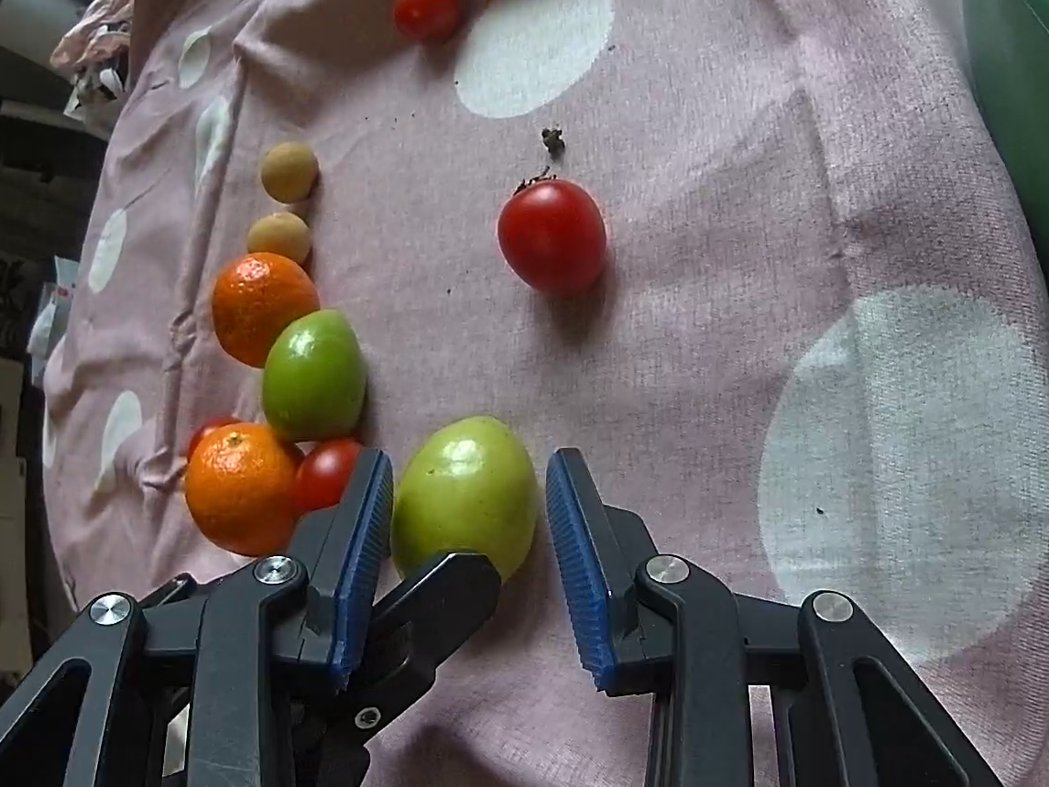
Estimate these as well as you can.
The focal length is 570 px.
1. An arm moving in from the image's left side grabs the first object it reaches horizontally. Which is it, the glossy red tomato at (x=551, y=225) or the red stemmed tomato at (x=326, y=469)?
The red stemmed tomato
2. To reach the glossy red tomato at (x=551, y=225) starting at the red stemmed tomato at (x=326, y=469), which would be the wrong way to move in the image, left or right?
Left
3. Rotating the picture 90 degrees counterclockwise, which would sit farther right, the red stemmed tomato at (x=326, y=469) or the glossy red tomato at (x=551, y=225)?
The red stemmed tomato
